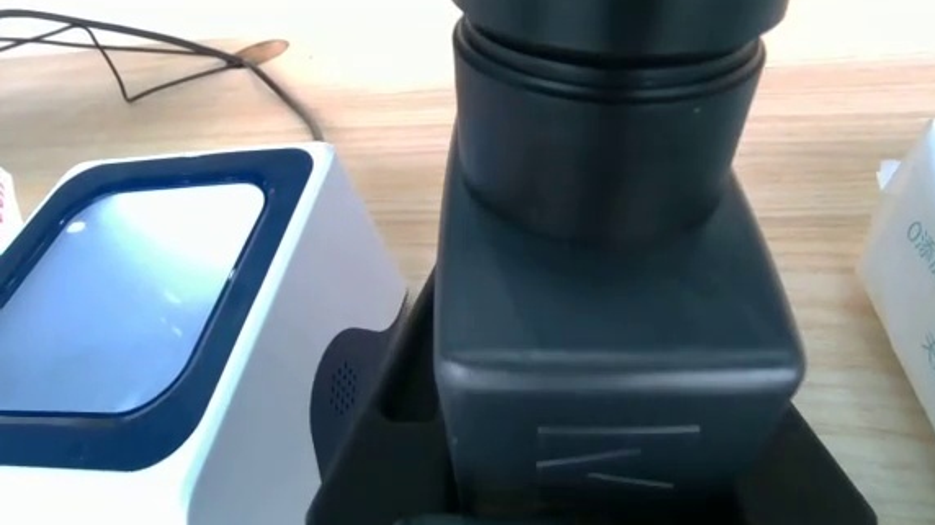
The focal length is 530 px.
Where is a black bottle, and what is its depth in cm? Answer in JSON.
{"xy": [618, 350], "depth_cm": 5.5}
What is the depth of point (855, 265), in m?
0.154
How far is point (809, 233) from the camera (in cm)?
16.5
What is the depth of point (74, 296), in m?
0.130
